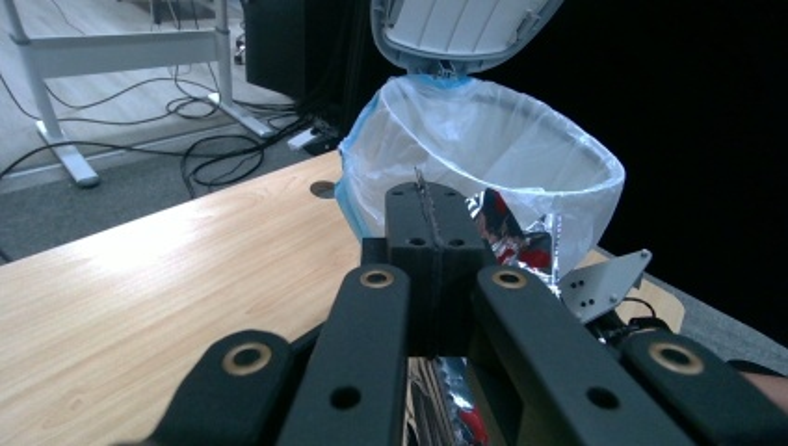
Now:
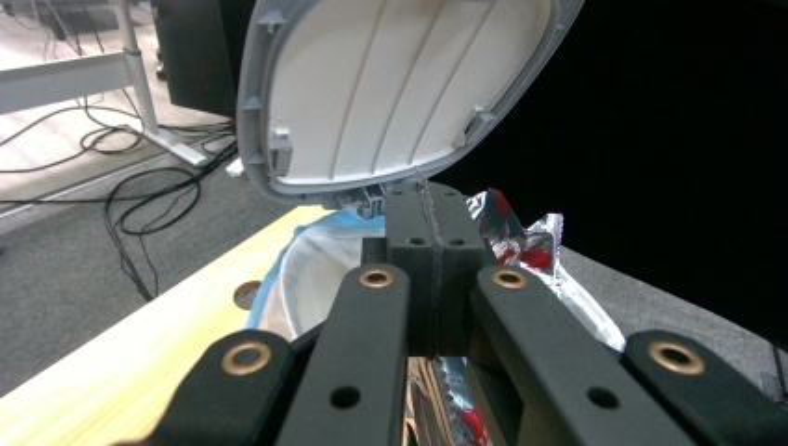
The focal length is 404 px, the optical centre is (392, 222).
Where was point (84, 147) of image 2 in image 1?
[169, 111]
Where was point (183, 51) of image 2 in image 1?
[264, 34]
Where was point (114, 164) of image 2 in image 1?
[192, 127]
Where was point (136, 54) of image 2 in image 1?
[225, 33]
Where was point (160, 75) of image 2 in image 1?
[238, 59]
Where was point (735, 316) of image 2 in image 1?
[768, 330]
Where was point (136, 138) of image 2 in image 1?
[212, 108]
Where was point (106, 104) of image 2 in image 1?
[191, 78]
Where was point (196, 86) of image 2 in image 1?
[270, 68]
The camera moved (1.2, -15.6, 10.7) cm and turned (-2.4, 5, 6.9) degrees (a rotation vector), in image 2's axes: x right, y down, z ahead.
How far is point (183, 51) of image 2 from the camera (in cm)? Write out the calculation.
Match in image 1: (264, 34)
Lens distortion: small
Without the rotation = (264, 34) rotated by (2.4, -5, -6.9) degrees = (197, 26)
Parallax in y = 26 - 51 = -25 px
Pixels from centre = 26 - 222 = -196 px
Depth = (focal length * move down - pixels from centre * move ahead) / parallax = (404 * (-15.6) - (-196) * 10.7) / (-25) = (-6302.4 - (-2097.2)) / (-25) = -4205.2 / (-25) = 168.2 cm
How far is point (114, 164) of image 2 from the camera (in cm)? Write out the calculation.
Match in image 1: (192, 127)
Lens distortion: small
Without the rotation = (192, 127) rotated by (2.4, -5, -6.9) degrees = (132, 132)
Parallax in y = 132 - 164 = -32 px
Pixels from centre = 132 - 222 = -90 px
Depth = (focal length * move down - pixels from centre * move ahead) / parallax = (404 * (-15.6) - (-90) * 10.7) / (-32) = (-6302.4 - (-963)) / (-32) = -5339.4 / (-32) = 166.9 cm
